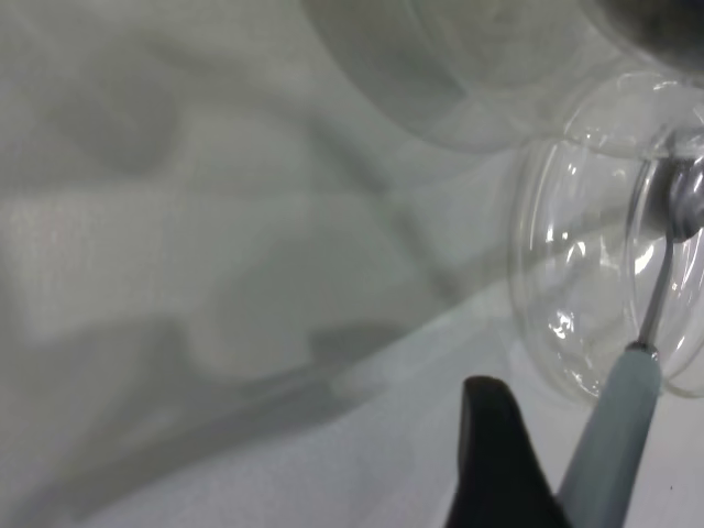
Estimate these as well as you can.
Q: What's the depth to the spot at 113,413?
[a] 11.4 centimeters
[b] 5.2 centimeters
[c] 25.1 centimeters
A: a
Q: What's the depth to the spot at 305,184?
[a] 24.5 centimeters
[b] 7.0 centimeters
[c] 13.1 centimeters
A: c
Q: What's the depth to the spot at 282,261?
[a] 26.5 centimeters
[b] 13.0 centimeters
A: b
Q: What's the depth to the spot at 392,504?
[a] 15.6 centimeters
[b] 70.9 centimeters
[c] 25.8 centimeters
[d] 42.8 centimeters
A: a
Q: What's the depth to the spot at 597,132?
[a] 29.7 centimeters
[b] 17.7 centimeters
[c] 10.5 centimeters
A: b
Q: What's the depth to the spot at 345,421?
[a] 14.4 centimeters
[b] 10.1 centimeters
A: a
